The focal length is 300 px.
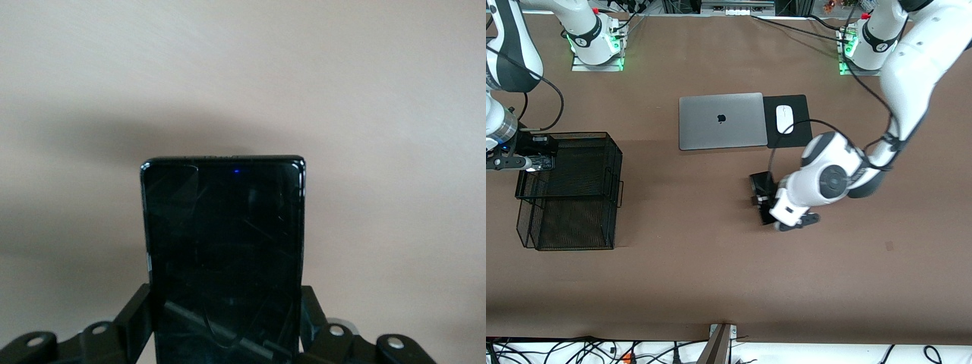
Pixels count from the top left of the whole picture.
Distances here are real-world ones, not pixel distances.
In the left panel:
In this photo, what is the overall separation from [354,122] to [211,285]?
0.521ft

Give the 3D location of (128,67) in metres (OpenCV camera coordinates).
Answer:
(-0.069, -0.070, 0.173)

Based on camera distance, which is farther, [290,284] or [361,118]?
[361,118]

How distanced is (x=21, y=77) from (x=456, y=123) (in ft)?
1.019

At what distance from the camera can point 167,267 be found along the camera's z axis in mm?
138

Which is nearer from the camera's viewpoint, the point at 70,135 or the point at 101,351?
the point at 101,351

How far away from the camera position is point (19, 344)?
99mm

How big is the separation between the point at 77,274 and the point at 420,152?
0.284 meters

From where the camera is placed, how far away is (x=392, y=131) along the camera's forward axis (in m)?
0.231

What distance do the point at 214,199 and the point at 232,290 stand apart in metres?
0.046

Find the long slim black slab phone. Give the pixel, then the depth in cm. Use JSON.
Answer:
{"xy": [224, 259], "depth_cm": 13.7}

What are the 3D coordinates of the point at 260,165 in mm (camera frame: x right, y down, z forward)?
(7, -9, 129)

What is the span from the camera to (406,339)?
10.0cm

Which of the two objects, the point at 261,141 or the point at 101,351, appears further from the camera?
the point at 261,141

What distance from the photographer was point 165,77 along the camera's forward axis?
0.180 metres

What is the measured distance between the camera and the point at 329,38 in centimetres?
19.6

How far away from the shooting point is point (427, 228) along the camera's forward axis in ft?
0.901

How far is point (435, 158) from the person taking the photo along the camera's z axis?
24.9 centimetres
